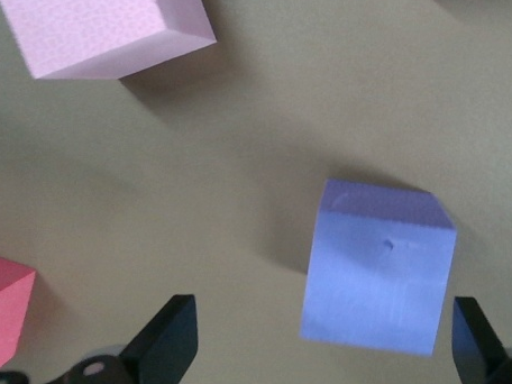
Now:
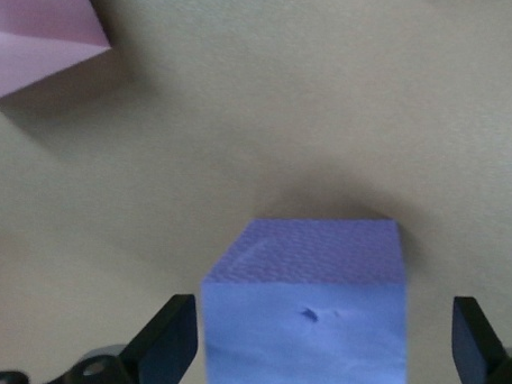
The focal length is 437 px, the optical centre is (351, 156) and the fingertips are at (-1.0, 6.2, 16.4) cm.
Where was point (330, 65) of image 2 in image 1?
[384, 63]
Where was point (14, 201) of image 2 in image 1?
[130, 156]
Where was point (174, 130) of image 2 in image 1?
[262, 109]
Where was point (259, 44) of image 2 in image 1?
[331, 45]
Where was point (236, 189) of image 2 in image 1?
[308, 158]
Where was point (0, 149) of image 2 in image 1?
[122, 115]
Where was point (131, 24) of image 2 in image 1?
[233, 24]
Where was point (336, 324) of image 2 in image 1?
[405, 252]
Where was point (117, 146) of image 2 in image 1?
[215, 118]
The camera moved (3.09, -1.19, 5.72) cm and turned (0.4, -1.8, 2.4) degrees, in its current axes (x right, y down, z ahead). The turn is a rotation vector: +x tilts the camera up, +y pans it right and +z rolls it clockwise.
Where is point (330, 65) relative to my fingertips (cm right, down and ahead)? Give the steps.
Same point in image 1: (384, 63)
Lens distortion: small
With the camera's turn undone = (384, 63) rotated by (-0.4, 1.8, -2.4) degrees = (394, 64)
Disparity in x = 394 − 330 = 64 px
Pixels from centre = 394 − 351 = 43 px
Depth = (focal length × move right − pixels from centre × move ahead) / disparity = (437 × 3.09 − 43 × 5.72) / 64 = (1350.33 − 245.96) / 64 = 1104.37 / 64 = 17.3 cm
Right of the camera = (x − centre x) × depth / focal length = (330 − 351) × 17.3 / 437 = -0.8 cm
Down from the camera = (y − centre y) × depth / focal length = (65 − 156) × 17.3 / 437 = -3.6 cm
From the fingertips = (right, down, depth) − fingertips = (-0.8, -3.6, 17.3) − (-1.0, 6.2, 16.4) = (0.2, -9.8, 0.9) cm
If I closed now, would that point be between the fingertips? no
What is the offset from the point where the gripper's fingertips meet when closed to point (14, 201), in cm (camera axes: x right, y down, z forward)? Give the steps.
Same point in image 1: (130, 156)
Lens distortion: small
With the camera's turn undone = (130, 156) rotated by (-0.4, 1.8, -2.4) degrees = (147, 168)
Disparity in x = 147 − 14 = 133 px
Pixels from centre = 147 − 351 = -204 px
Depth = (focal length × move right − pixels from centre × move ahead) / disparity = (437 × 3.09 − (-204) × 5.72) / 133 = (1350.33 − (-1166.88)) / 133 = 2517.21 / 133 = 18.9 cm
Right of the camera ≈ -14.8 cm
Down from the camera ≈ 2.0 cm
From the fingertips = (right, down, depth) − fingertips = (-14.8, 2.0, 18.9) − (-1.0, 6.2, 16.4) = (-13.8, -4.2, 2.5) cm
If I closed now, would that point be between the fingertips? no
